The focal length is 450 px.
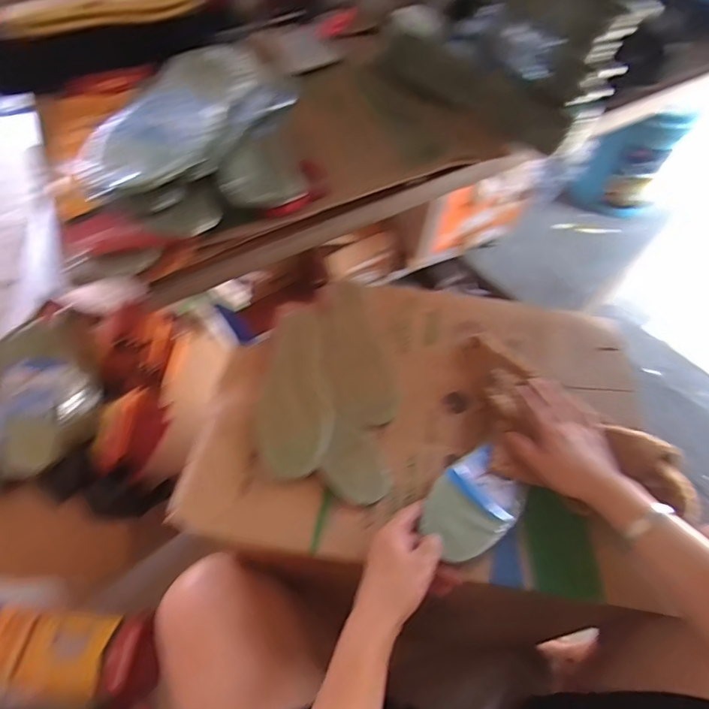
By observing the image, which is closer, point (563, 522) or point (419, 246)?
point (563, 522)

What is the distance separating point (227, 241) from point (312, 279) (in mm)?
740

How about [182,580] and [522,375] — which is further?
[522,375]

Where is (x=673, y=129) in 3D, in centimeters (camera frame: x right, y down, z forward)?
(83.6, -59.0, 118.0)

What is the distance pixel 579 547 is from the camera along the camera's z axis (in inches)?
18.84

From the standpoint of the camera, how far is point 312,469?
52.7 cm

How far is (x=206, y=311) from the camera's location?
93.6cm

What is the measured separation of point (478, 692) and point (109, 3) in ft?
3.633

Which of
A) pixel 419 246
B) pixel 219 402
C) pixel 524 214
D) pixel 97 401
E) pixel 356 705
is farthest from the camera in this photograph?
pixel 524 214

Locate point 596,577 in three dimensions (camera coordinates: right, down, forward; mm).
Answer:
(243, 225, 452)

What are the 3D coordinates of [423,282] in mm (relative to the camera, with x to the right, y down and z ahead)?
(213, -222, 1377)

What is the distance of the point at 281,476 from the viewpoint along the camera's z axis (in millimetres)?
521

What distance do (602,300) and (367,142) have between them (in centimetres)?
143.8

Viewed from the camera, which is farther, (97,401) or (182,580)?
(97,401)

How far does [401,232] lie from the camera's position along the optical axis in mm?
1108

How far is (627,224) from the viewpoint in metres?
1.677

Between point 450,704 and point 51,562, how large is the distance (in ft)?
2.391

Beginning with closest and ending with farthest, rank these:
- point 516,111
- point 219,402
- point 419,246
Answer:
point 516,111 < point 219,402 < point 419,246

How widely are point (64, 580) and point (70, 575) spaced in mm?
10

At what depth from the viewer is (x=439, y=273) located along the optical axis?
1.376 m

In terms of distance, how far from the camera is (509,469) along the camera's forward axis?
527 mm

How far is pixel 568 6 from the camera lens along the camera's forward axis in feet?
1.397

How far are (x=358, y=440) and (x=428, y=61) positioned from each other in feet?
1.400
